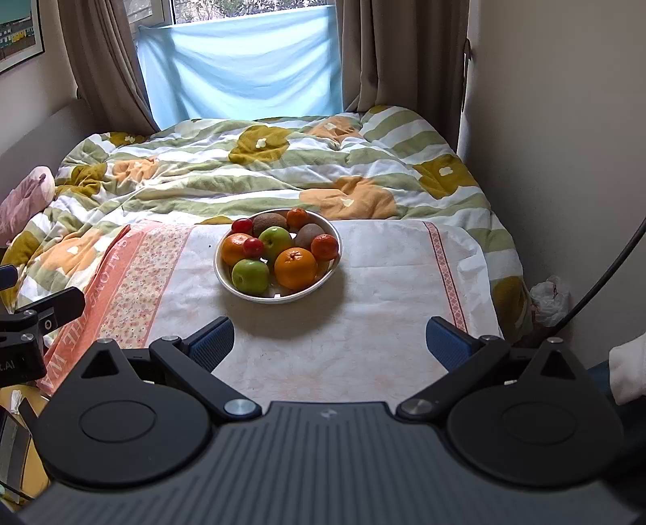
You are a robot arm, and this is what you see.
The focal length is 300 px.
- Give me the difference in range between point (200, 168) and point (531, 110), the first being farther. In cm, please.
- 30.4 centimetres.
- Which one is closer up, point (435, 243) or point (493, 369)?
- Point (493, 369).
- Depth of point (311, 199) from the viewer (cm)?
- 88.2 centimetres.
- How much more depth does point (216, 26) have than point (110, 321) (cm)?
- 79.9 centimetres.
